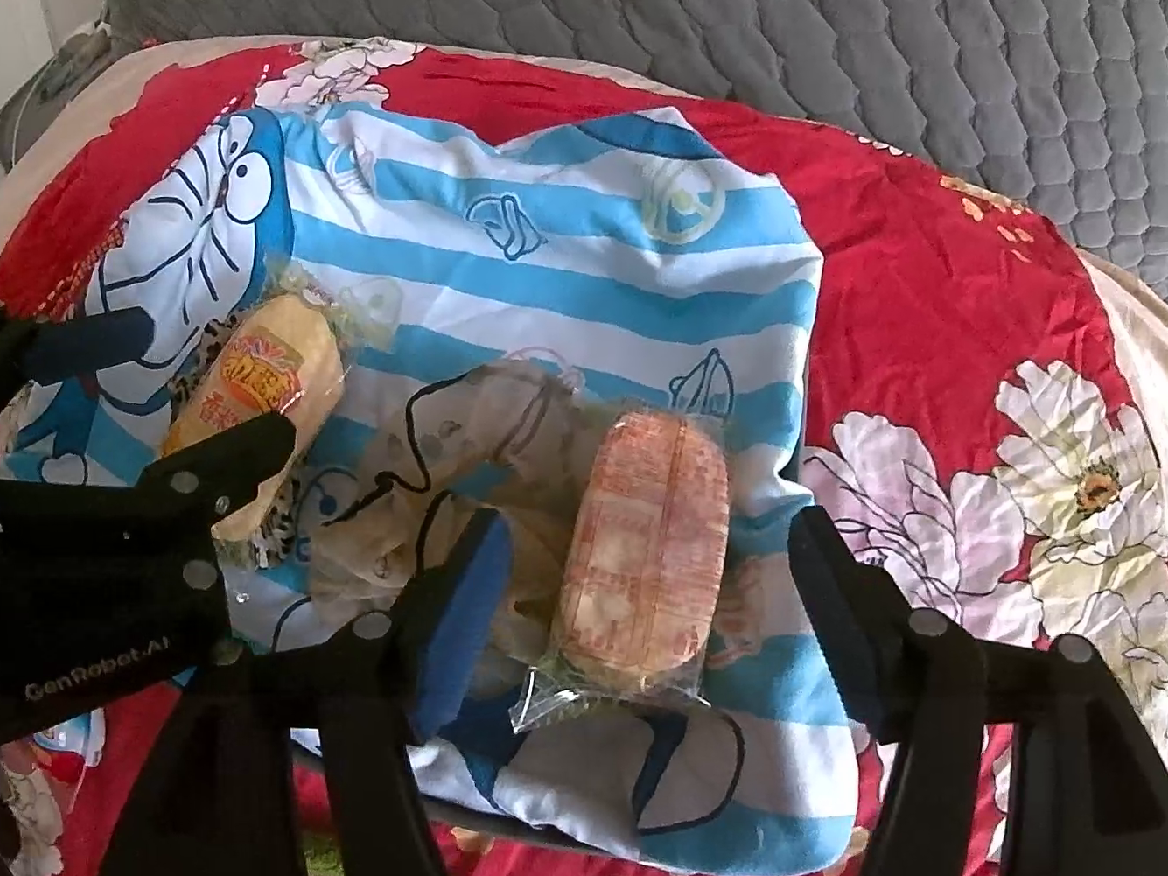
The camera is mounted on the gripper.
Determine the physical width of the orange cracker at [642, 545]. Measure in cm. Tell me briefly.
In reality, the orange cracker at [642, 545] is 3.8 centimetres wide.

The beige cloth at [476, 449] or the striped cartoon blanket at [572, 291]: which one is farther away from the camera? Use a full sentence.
Of the pair the beige cloth at [476, 449] and the striped cartoon blanket at [572, 291], the one farther out is the striped cartoon blanket.

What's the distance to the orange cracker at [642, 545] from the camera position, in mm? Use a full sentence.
The estimated depth of the orange cracker at [642, 545] from the camera is 126 millimetres.

